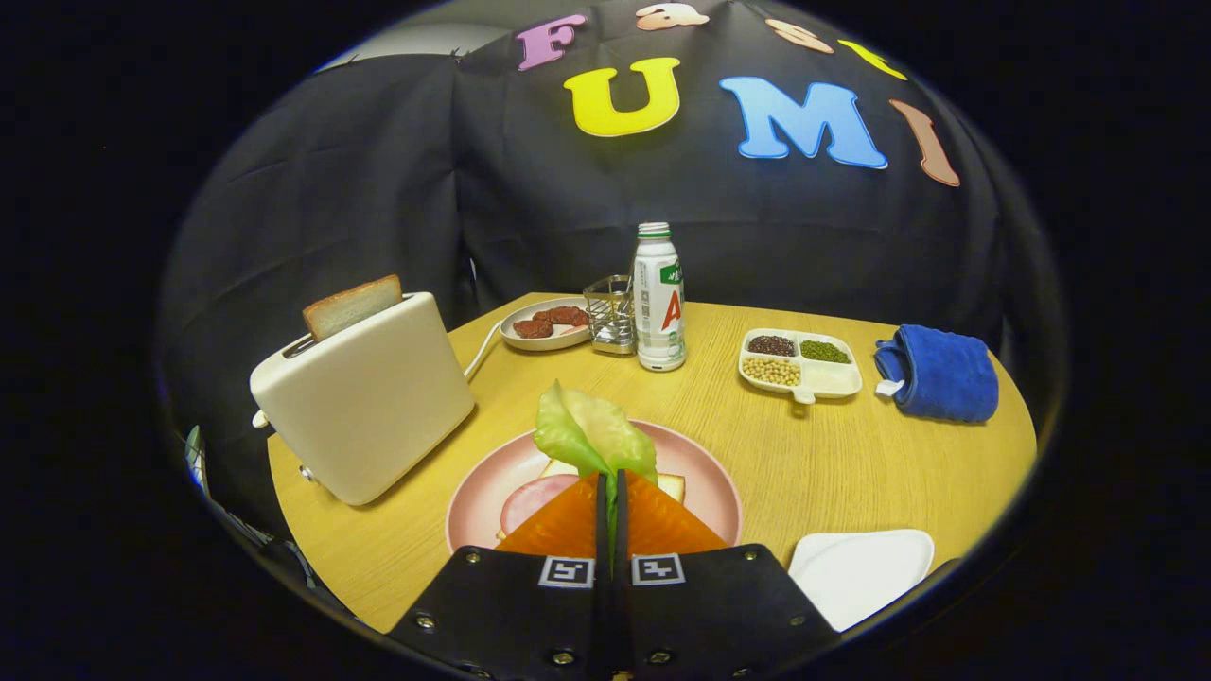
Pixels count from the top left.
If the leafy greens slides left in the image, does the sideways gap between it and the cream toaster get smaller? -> yes
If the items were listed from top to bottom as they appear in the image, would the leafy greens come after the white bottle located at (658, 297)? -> yes
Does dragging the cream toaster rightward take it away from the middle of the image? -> no
